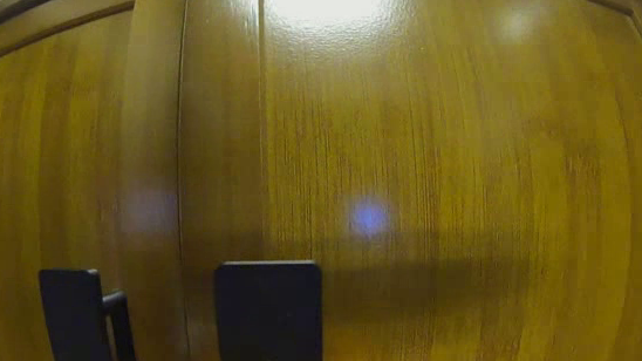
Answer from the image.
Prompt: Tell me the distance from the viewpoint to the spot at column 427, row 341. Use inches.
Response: approximately 5.2 inches

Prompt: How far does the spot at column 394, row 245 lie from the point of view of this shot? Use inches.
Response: approximately 5.3 inches

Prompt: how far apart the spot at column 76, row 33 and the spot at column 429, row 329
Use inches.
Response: approximately 9.4 inches

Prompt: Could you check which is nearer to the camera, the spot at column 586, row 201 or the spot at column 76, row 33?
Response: the spot at column 586, row 201

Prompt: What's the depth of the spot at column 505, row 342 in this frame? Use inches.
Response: approximately 5.1 inches

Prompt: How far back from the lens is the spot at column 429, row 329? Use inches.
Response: approximately 5.2 inches

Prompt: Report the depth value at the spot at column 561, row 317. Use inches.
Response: approximately 5.1 inches

